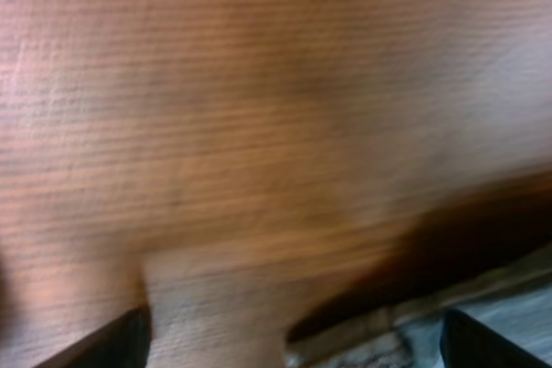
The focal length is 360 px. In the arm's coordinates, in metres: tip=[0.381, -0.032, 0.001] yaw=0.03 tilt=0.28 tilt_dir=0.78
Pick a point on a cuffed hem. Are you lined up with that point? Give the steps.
Cuffed hem: at (358, 356)
Going straight down, the gripper lands at: (284, 297)
Gap right in the picture ≈ 0.021 m
Gap up in the picture ≈ -0.018 m
Picture right, in the arm's axes = (cos(yaw), sin(yaw)) = (cos(0.03), sin(0.03)) = (1.000, 0.030)
Picture up, in the arm's axes = (-sin(yaw), cos(yaw)) = (-0.030, 1.000)
Move = gap right · picture right + gap up · picture up = 0.021 · (1.000, 0.030) + (-0.018) · (-0.030, 1.000) = (0.022, -0.017) m
New position = tip + move = (0.381, -0.032) + (0.022, -0.017) = (0.403, -0.049) m
Length of the move = √(0.022² + (-0.017)²) = 0.028 m
Lined up (within 0.02 m)? 0.028 ≥ 0.02, so no
